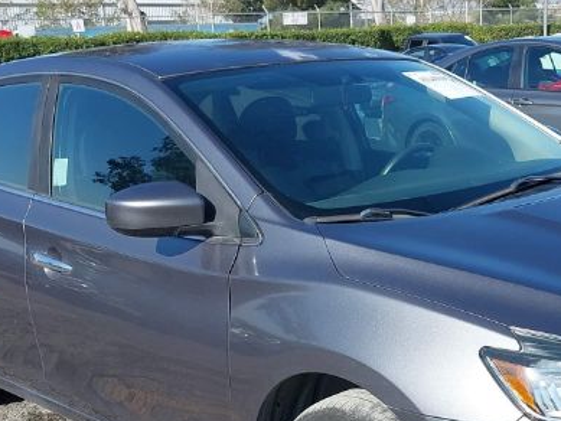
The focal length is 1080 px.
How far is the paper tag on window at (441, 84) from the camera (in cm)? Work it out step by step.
Edge pixels: (410, 71), (473, 96)
True span ≈ 27.6 cm
Span in pixels = √((473 − 410)² + (96 − 71)²) = 68 px
Distance = focal length × true span ÷ span in pixels = 1080 × 27.6 ÷ 68 = 438.4 cm
